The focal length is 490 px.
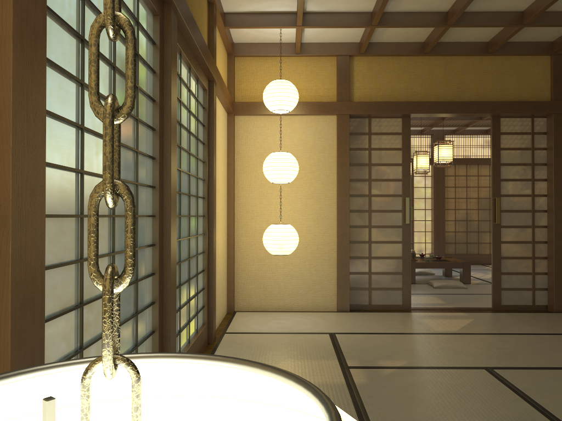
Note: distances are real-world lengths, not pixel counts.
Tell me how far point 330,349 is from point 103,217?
2578 millimetres

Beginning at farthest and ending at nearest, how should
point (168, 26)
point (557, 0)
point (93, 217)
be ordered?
1. point (557, 0)
2. point (168, 26)
3. point (93, 217)

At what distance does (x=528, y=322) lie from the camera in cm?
491

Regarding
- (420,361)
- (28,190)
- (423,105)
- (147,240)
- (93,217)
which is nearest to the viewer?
(93,217)

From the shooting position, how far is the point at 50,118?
1.44m

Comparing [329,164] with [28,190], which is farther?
[329,164]

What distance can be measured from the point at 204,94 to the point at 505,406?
3096 millimetres

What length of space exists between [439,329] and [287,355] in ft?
5.54

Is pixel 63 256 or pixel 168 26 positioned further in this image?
pixel 168 26

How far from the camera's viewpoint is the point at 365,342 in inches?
162

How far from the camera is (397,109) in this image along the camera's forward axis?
5.46m

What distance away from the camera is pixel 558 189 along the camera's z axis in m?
5.45

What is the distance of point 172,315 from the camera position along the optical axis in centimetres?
265

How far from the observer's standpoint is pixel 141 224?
2.34m

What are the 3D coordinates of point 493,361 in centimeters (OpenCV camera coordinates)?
(156, 111, 358)

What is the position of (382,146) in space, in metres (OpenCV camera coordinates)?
(1.18, -0.74, 5.66)

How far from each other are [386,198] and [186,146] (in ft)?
9.73

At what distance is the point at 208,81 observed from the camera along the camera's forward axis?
410 cm

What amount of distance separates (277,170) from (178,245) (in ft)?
5.95

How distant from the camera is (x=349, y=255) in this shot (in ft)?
18.5

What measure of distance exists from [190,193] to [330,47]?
2.92 metres

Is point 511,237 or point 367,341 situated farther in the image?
point 511,237

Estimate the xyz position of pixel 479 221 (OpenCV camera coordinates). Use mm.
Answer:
(4414, 250, 10827)
